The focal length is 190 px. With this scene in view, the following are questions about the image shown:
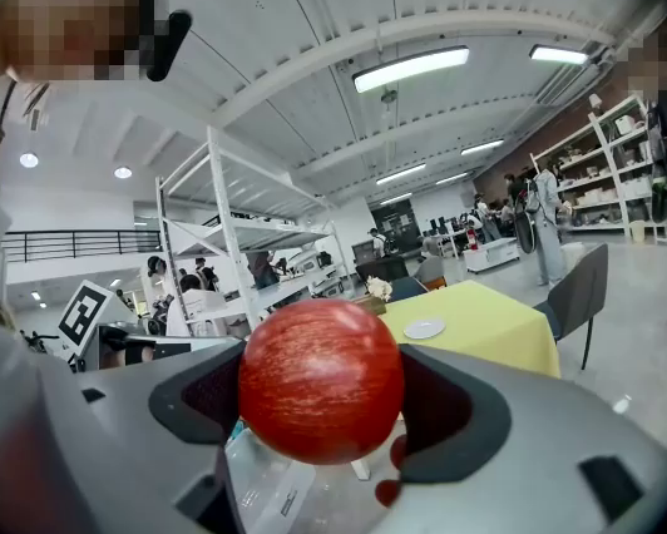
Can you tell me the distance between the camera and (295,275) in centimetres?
206.0

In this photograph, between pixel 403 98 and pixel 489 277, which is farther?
pixel 489 277

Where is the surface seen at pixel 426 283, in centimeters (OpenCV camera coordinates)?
(110.2, 20.8, 212.7)

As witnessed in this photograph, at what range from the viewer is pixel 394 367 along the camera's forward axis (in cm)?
8.8

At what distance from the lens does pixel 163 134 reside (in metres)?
1.420

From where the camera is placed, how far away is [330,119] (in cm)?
220.6

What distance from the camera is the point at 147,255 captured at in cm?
479.8

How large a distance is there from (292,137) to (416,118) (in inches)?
85.70

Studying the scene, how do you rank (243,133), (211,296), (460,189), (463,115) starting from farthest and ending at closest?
(460,189) → (463,115) → (243,133) → (211,296)

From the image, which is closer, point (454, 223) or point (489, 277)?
point (489, 277)

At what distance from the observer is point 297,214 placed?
2719mm

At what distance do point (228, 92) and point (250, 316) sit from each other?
6.850ft

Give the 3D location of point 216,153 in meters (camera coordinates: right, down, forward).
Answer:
(-0.611, -0.591, 0.780)

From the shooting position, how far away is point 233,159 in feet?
3.059

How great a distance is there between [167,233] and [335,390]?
4.649ft

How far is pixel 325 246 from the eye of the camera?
663.4cm

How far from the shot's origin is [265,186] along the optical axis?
1.443 meters

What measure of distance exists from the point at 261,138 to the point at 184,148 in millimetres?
1083

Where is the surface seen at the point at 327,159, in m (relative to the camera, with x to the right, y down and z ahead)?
(-0.085, -1.967, 3.149)

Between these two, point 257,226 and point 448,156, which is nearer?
point 257,226

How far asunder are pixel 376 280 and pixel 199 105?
7.288 feet

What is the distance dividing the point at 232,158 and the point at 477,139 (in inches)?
229.10

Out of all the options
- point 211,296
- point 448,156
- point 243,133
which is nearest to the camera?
point 211,296
